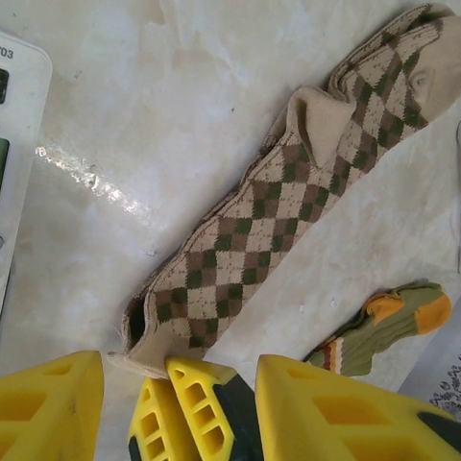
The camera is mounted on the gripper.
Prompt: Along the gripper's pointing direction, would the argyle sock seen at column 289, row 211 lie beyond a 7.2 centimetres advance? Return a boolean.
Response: True

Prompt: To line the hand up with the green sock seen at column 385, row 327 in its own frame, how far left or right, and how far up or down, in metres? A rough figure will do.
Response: Move the gripper 0.24 metres to the right and 0.21 metres down.

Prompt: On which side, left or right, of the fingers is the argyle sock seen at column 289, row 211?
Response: Looks like right.

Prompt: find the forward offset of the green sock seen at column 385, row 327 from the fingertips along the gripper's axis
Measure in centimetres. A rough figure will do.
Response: 27 centimetres along the approach axis.

